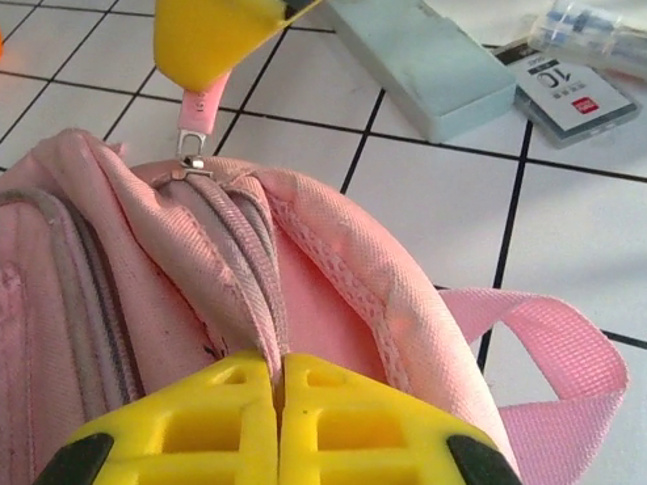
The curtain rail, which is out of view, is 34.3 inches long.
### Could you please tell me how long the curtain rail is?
The curtain rail is 34.3 inches long.

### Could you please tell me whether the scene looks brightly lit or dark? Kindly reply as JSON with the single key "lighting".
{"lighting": "brightly lit"}

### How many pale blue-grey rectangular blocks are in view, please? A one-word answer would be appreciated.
One

### Can I get the width of the object located at 575,97? A rough figure will do.
Around 7 centimetres.

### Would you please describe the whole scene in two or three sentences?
A pink fabric bag with zips and a looped strap lies on a white surface marked with a grid of black lines. Yellow gripper jaws reach in from the bottom edge, and another yellow object is near the zip pull at the top. A pale blue-grey block, a clear case with a label and a transparent plastic item are at the upper right.

